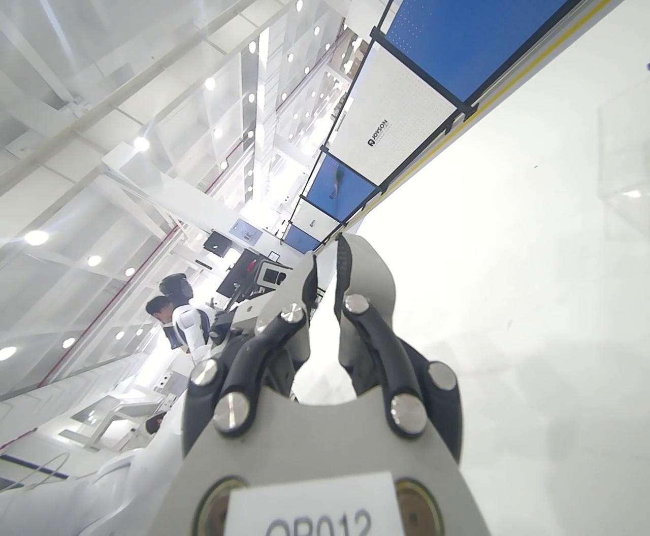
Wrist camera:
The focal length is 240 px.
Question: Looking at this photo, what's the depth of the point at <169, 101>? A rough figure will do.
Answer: From the lens, the point at <169, 101> is about 5.3 m away.

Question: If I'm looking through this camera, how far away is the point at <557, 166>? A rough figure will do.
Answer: Along the camera's viewing axis, the point at <557, 166> is 0.2 m out.

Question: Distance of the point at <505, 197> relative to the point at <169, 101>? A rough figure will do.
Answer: The distance from the point at <169, 101> to the point at <505, 197> is 7.3 m.

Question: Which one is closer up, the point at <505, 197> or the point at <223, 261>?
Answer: Comparing how far the point at <505, 197> and the point at <223, 261> are from the camera, the nearer is the point at <505, 197>.

